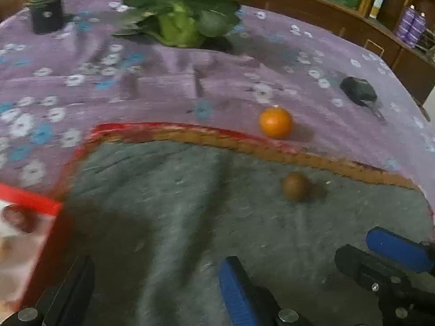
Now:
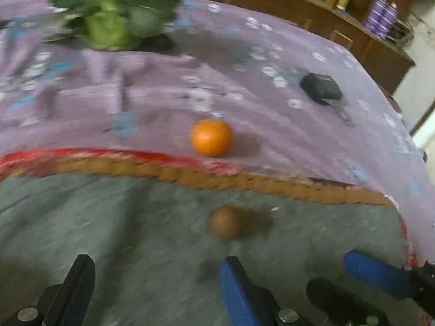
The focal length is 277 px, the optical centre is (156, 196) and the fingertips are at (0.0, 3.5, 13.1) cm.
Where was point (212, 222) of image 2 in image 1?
[283, 186]
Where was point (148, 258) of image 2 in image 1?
[233, 212]
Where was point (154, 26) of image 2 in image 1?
[221, 28]
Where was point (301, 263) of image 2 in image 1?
[349, 228]
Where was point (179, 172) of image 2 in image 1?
[253, 147]
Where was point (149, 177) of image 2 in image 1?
[230, 149]
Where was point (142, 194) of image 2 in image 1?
[227, 161]
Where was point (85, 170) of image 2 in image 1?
[178, 139]
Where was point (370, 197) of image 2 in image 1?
[402, 181]
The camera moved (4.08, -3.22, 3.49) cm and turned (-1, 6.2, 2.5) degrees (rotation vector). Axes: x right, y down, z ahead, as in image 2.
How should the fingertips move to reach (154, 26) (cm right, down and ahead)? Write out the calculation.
Same point in image 1: (221, 28)
Lens distortion: too large to triangulate
Estimated depth ≈ 24.4 cm
Right of the camera ≈ -0.2 cm
Down from the camera ≈ -17.4 cm
Offset = (right, down, depth) - fingertips = (-0.2, -17.4, 24.4) - (0.0, 3.5, 13.1) = (-0.2, -20.9, 11.3) cm
Between the fingers? no
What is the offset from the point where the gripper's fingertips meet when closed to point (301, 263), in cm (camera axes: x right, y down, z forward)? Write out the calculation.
Same point in image 1: (349, 228)
Lens distortion: too large to triangulate
Estimated depth ≈ 17.5 cm
Right of the camera ≈ 10.4 cm
Down from the camera ≈ 4.8 cm
Offset = (right, down, depth) - fingertips = (10.4, 4.8, 17.5) - (0.0, 3.5, 13.1) = (10.4, 1.3, 4.4) cm
Between the fingers? no
